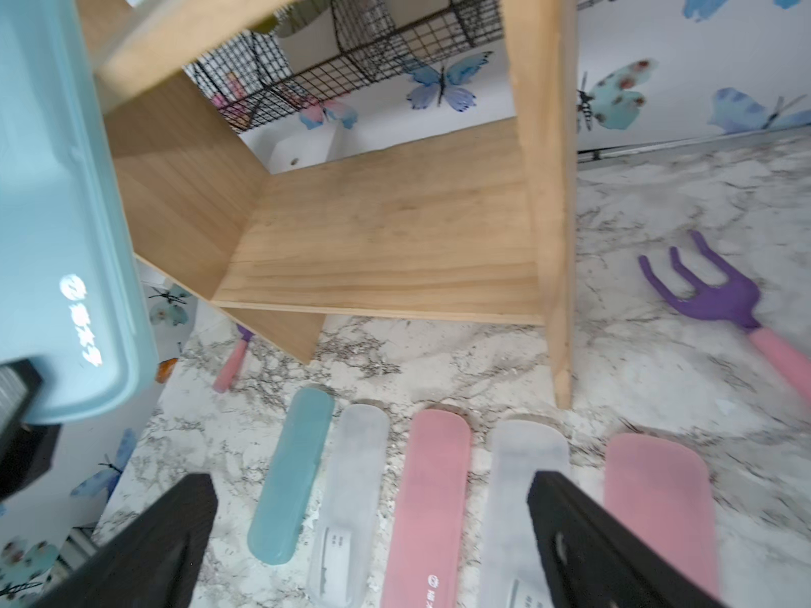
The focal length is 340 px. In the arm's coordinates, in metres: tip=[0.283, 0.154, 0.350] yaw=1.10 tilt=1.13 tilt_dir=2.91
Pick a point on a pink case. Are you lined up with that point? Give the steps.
Pink case: pixel (425, 545)
Going straight down, the gripper lands at: (513, 541)
Error right in the picture ≈ -0.093 m
Error up in the picture ≈ -0.004 m
Picture right, in the arm's axes = (cos(yaw), sin(yaw)) = (cos(1.10), sin(1.10)) = (0.454, 0.891)
Picture up, in the arm's axes = (-sin(yaw), cos(yaw)) = (-0.891, 0.454)
Move = error right · picture right + error up · picture up = -0.093 · (0.454, 0.891) + (-0.004) · (-0.891, 0.454) = (-0.039, -0.085) m
New position = tip + move = (0.283, 0.154) + (-0.039, -0.085) = (0.244, 0.069) m
Length of the move = √((-0.039)² + (-0.085)²) = 0.094 m
Lined up (within 0.02 m)? 0.094 ≥ 0.02, so no
